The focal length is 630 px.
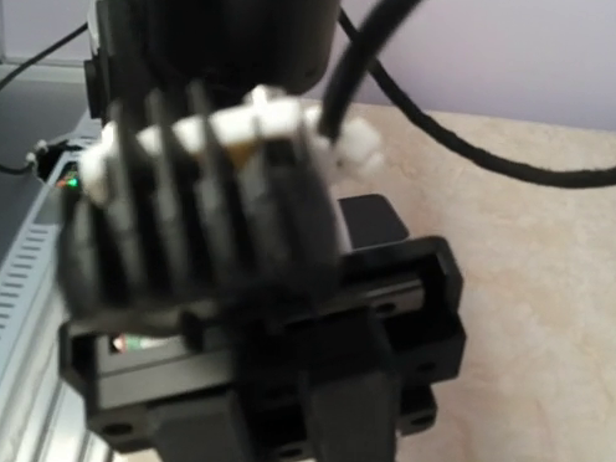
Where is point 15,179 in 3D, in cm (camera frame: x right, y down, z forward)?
(-28.4, -5.0, 58.3)

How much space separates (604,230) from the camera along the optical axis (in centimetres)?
61.0

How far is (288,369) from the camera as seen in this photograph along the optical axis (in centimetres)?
13.5

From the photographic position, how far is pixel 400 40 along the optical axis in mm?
748

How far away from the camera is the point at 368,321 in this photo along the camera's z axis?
0.142 metres

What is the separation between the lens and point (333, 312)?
148 millimetres

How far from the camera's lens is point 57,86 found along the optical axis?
0.724 meters

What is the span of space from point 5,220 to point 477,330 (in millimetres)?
419

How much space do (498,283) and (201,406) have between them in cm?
44.7

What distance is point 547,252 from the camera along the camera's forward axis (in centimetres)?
57.4

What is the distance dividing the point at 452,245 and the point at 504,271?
5.3 cm

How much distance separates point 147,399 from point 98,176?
7.4 cm

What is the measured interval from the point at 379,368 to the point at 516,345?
389mm

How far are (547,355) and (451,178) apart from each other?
0.233 m

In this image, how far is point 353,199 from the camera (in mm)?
597

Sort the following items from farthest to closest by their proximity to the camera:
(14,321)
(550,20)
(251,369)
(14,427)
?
(550,20) → (14,321) → (14,427) → (251,369)

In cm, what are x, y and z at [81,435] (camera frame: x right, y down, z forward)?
(-14.9, 13.4, 39.2)

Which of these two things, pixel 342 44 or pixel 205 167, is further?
pixel 342 44

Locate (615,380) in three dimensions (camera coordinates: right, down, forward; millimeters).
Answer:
(244, 118, 464)

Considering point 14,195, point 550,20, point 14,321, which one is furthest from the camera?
point 550,20

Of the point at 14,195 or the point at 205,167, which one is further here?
the point at 14,195

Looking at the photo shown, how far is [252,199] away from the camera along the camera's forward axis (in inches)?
2.70

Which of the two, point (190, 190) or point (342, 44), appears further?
point (342, 44)
